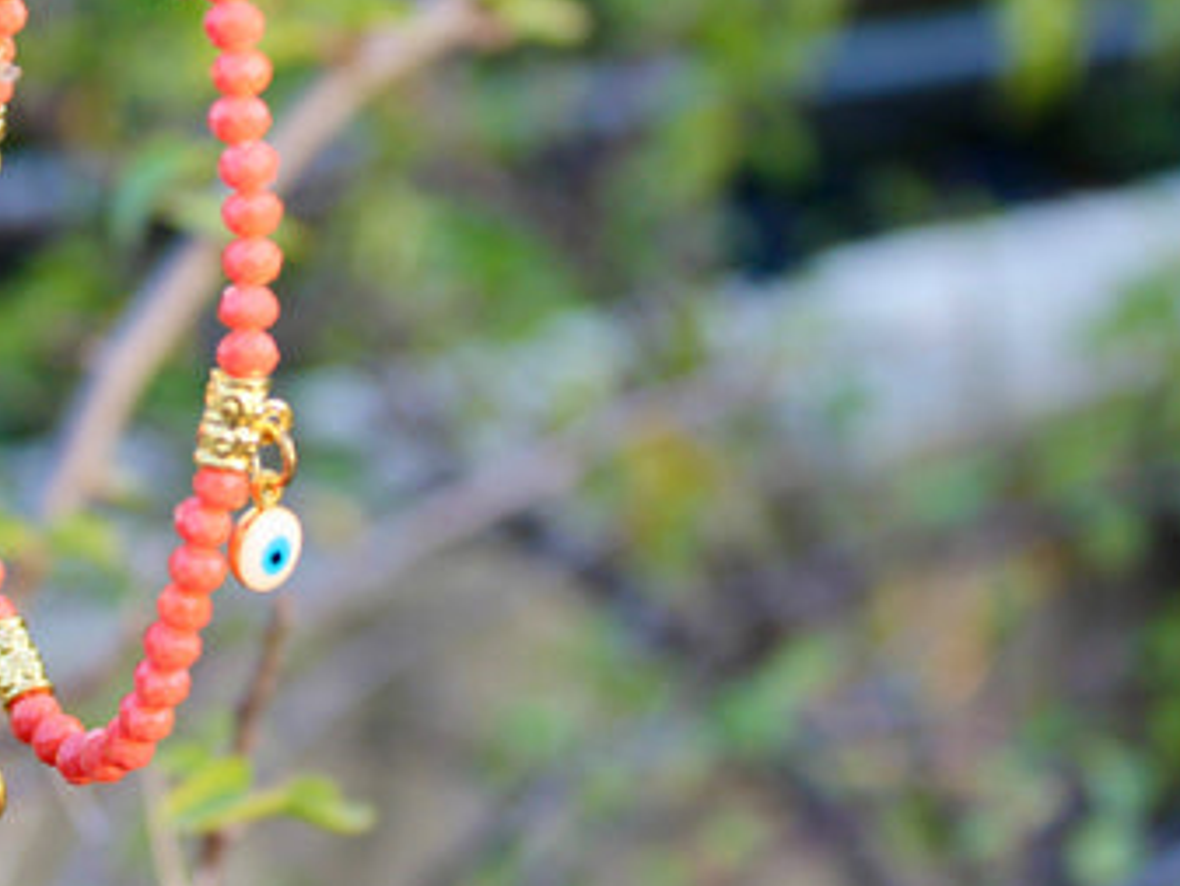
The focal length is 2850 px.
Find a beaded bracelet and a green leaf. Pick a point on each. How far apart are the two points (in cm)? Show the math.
Beaded bracelet: at (246, 295), depth ≈ 22.3 cm
Green leaf: at (260, 803), depth ≈ 24.6 cm
Gap across the image ≈ 4.4 cm
Depth gap = 24.6 − 22.3 = 2.3 cm
Distance = √(gap across the image² + depth gap²) = √(4.4² + 2.3²) = 5.0 cm
